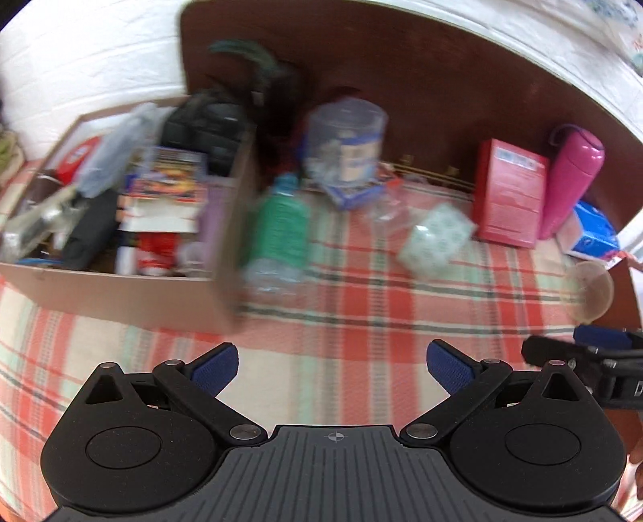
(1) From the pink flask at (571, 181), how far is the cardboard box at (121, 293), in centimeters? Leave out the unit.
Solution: 53.2
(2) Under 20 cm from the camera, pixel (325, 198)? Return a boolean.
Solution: False
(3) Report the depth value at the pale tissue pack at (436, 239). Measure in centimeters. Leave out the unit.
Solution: 28.5
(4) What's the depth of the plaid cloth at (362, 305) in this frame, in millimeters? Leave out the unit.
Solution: 319
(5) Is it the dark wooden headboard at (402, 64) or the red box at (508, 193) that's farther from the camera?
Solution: red box
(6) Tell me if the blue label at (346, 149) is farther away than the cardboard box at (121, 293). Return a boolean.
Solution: True
